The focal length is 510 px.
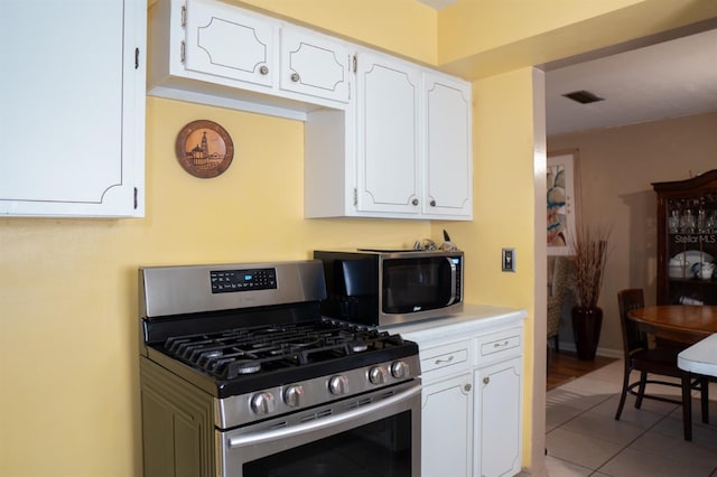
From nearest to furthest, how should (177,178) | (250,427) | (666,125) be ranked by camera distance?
(250,427)
(177,178)
(666,125)

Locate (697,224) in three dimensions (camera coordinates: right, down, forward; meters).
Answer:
(2.84, -0.12, 4.31)

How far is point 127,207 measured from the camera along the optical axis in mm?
1572

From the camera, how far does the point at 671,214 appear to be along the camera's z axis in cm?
442

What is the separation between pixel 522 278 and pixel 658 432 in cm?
162

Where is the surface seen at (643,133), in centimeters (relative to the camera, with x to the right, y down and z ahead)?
(268, -98, 483)

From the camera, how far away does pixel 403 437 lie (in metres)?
1.76

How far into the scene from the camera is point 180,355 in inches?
62.9

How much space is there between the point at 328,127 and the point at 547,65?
1.14 meters

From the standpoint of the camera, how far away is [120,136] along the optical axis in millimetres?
1562

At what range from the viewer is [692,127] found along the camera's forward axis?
179 inches

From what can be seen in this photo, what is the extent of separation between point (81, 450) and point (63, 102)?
1134 millimetres

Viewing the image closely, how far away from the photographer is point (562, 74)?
3.45 metres

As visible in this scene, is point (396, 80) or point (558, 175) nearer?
point (396, 80)

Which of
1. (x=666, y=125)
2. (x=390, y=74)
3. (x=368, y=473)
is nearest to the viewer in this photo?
(x=368, y=473)

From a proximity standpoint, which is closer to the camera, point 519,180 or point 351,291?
point 351,291

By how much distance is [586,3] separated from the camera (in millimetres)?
1986

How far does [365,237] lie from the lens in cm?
264

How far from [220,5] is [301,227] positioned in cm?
98

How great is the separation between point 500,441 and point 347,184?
1.38 meters

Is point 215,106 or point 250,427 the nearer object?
point 250,427

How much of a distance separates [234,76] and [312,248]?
875mm

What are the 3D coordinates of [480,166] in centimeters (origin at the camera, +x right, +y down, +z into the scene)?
(64, -38, 272)
